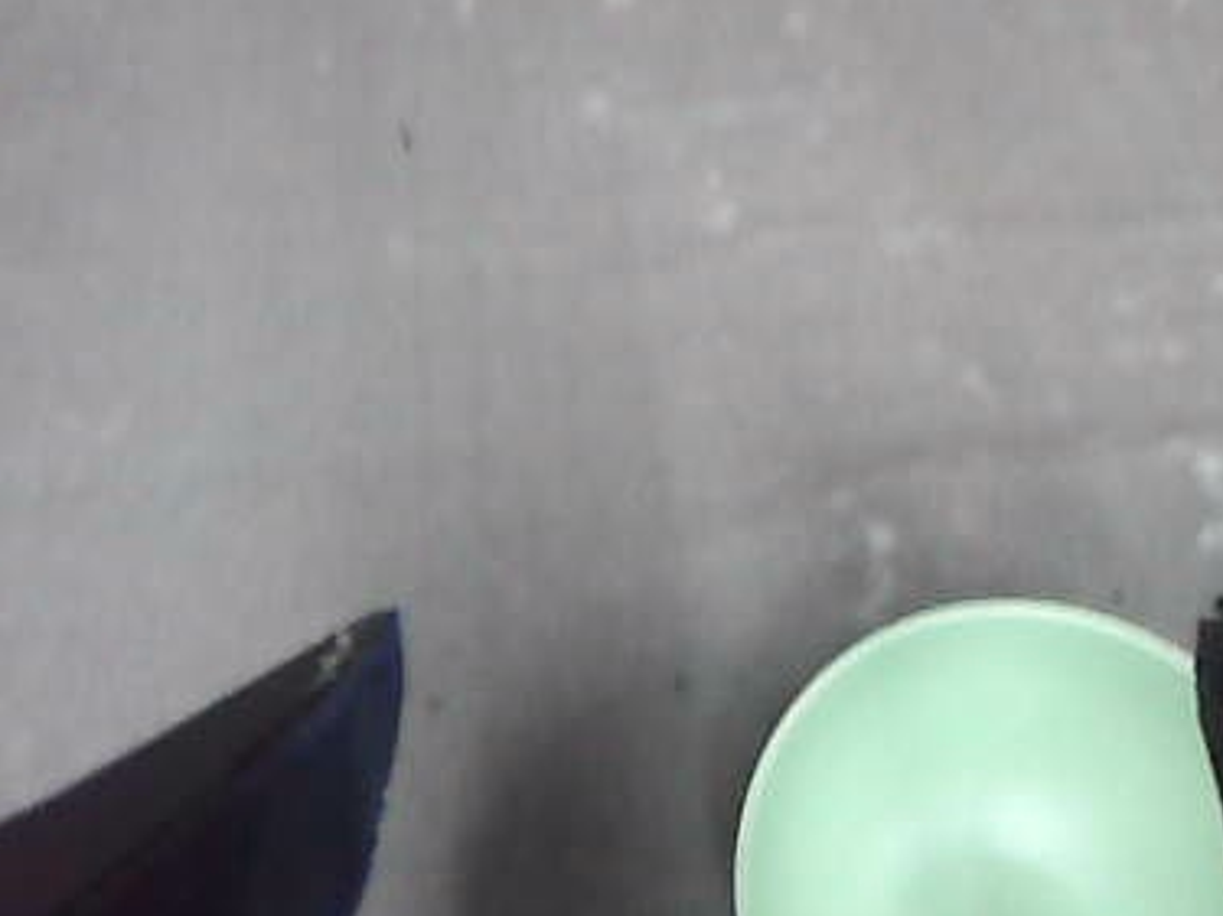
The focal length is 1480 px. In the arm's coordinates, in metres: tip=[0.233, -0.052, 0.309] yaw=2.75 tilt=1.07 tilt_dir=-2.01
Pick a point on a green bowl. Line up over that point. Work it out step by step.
Green bowl: pixel (1009, 871)
Going straight down, the gripper lands: below the image
Error right in the image ≈ 0.081 m
Error up in the image ≈ 0.097 m
Image right, in the arm's axes = (cos(yaw), sin(yaw)) = (cos(2.75), sin(2.75)) = (-0.924, 0.382)
Image up, in the arm's axes = (-sin(yaw), cos(yaw)) = (-0.382, -0.924)
Move = error right × image right + error up × image up = 0.081 × (-0.924, 0.382) + 0.097 × (-0.382, -0.924) = (-0.112, -0.059) m
Goal = tip + move = (0.233, -0.052) + (-0.112, -0.059) = (0.121, -0.111) m
Distance to move = √((-0.112)² + (-0.059)²) = 0.127 m
Already lined up (within 0.02 m)? 0.127 ≥ 0.02, so no
